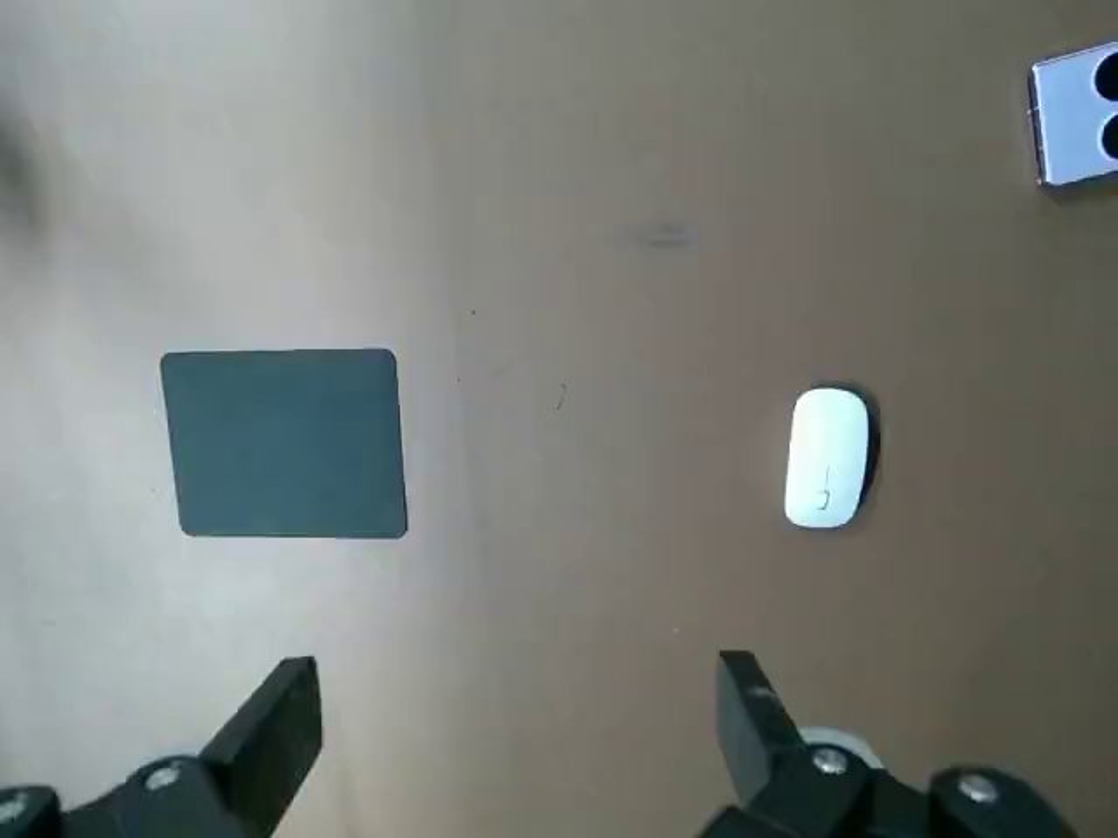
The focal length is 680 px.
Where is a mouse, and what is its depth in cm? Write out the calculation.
Pixel: (825, 454)
Endpoints: (825, 528), (840, 386)
Apparent size = sqrt((840 - 825)^2 + (528 - 386)^2) = 143 px
Physical size ≈ 11.3 cm
Depth = focal length * physical size / apparent size = 680 * 11.3 / 143 = 53.7 cm
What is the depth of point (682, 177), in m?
0.513
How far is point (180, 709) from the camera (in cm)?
63.3
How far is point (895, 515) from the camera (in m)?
0.542
